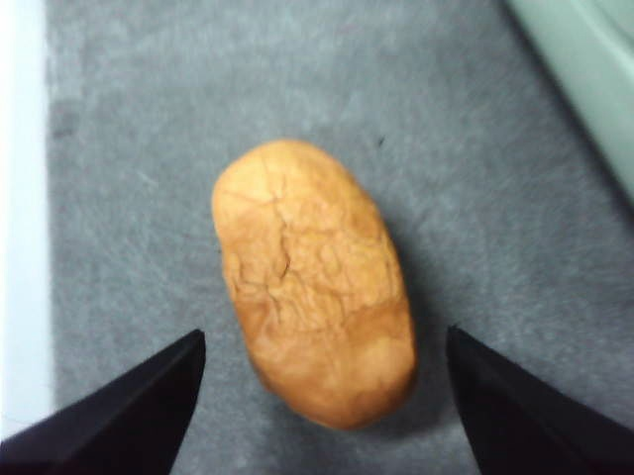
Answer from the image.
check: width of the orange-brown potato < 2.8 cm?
no
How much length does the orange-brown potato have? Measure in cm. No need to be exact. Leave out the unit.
9
